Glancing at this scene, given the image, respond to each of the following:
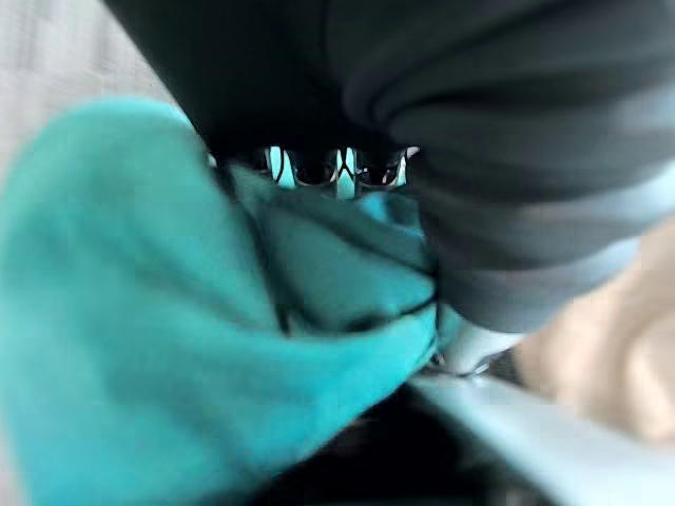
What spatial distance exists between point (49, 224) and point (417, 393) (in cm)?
12.0

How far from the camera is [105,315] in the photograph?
0.09 m

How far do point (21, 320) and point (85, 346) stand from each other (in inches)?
0.84

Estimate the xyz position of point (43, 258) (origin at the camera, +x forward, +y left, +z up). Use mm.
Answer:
(91, 87, 1)

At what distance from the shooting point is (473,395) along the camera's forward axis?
0.332 ft

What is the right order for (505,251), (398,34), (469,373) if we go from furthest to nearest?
1. (469,373)
2. (505,251)
3. (398,34)

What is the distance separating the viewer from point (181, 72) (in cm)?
7.2

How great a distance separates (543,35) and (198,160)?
86 mm

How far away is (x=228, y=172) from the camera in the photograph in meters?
0.10

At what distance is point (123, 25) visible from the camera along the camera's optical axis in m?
0.06

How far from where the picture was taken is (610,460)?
0.10 meters

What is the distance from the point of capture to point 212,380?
0.265ft

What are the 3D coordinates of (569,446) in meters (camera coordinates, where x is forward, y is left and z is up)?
(0.090, -0.063, -0.052)

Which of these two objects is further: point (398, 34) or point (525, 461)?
point (525, 461)

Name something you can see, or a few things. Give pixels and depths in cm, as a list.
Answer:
- teal cloth (159, 317): 8.4 cm

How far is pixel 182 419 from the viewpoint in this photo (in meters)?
0.08

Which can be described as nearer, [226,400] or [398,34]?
[398,34]
